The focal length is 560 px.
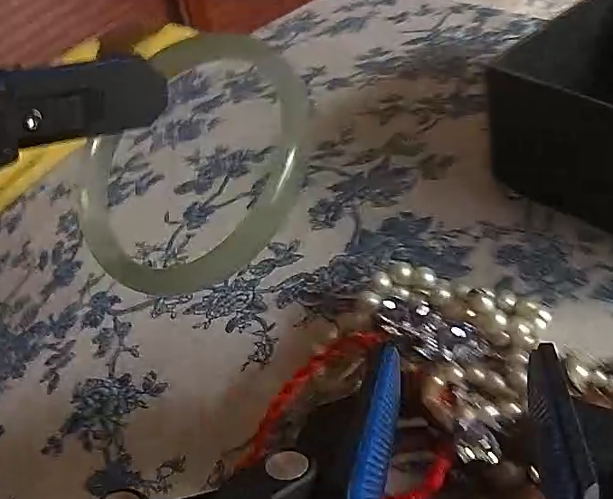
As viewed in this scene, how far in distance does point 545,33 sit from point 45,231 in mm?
278

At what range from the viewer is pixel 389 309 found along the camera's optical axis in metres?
0.177

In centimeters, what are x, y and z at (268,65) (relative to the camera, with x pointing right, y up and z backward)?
(-1.1, 4.6, -13.7)

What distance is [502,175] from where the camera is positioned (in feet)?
0.716

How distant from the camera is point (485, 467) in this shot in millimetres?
131

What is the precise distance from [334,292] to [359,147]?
9.0 cm

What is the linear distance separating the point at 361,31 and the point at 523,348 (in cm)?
28.0

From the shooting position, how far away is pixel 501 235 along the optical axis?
206mm

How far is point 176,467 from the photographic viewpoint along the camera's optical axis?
177mm

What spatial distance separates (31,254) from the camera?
287 mm

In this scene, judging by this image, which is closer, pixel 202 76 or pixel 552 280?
pixel 552 280

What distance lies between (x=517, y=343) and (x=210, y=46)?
0.410 ft

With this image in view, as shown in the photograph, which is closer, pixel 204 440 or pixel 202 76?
pixel 204 440

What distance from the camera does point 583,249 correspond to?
189 mm

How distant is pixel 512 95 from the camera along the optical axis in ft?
0.610

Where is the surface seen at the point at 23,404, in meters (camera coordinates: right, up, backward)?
(-0.128, -0.066, -0.215)

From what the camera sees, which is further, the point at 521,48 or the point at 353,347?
the point at 521,48

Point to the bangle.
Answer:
[196, 279]
